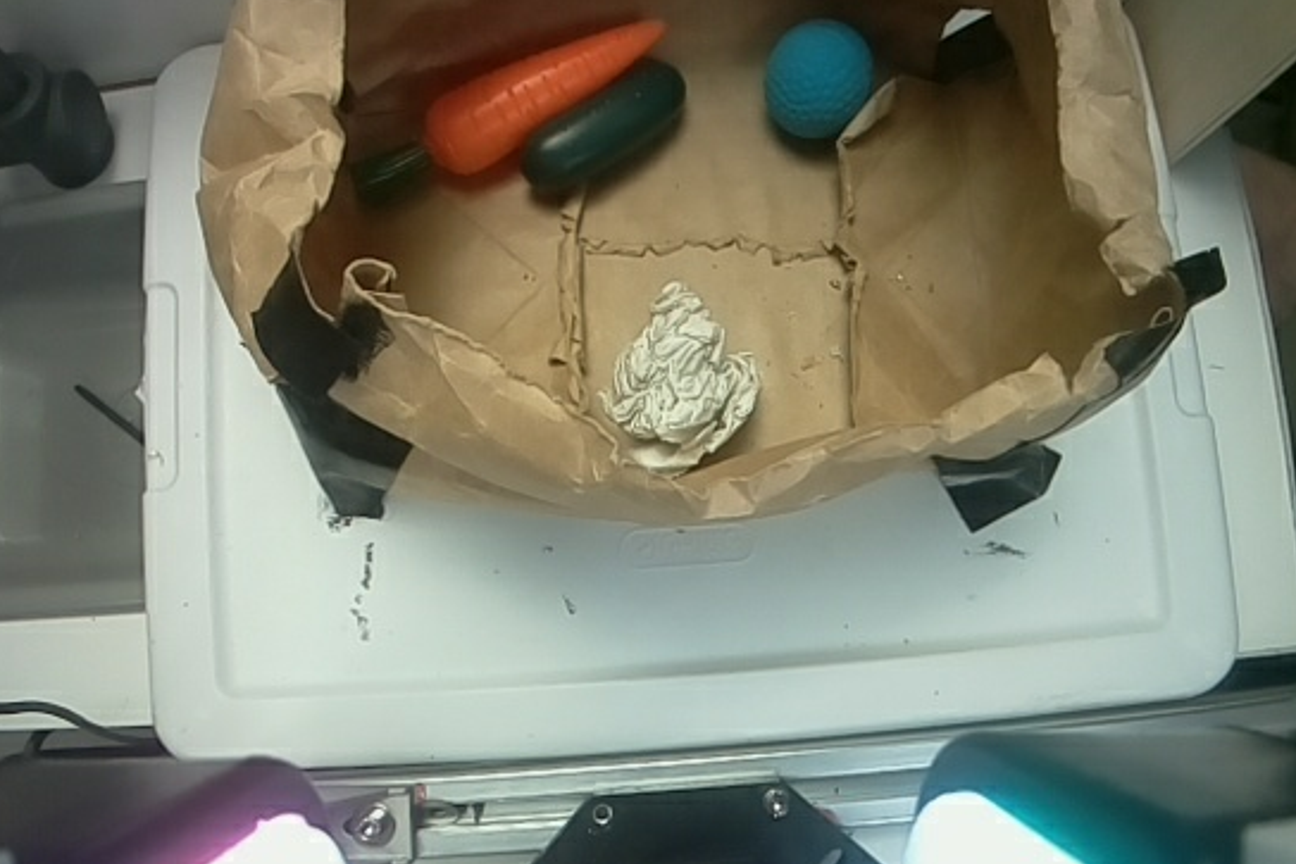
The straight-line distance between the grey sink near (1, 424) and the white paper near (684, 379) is 33 cm.
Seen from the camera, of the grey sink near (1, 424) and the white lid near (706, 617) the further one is the grey sink.
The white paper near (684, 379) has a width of 5 cm.
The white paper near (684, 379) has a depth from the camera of 26 cm.
